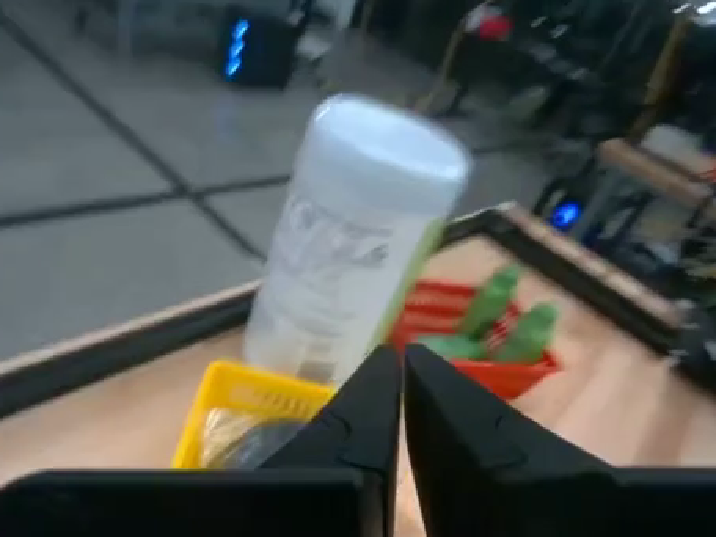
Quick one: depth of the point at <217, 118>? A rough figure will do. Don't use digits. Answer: Nine feet.
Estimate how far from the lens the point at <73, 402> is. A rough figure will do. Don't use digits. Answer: One foot.
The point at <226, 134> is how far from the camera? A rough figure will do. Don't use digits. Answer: Nine feet.
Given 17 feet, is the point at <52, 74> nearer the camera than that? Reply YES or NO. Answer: YES.
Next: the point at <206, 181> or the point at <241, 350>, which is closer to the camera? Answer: The point at <241, 350>.
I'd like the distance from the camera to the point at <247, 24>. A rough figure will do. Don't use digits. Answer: Eleven feet.
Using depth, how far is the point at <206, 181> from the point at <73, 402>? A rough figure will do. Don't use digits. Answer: Seven feet.
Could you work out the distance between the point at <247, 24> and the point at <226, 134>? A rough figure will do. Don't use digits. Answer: Three feet.
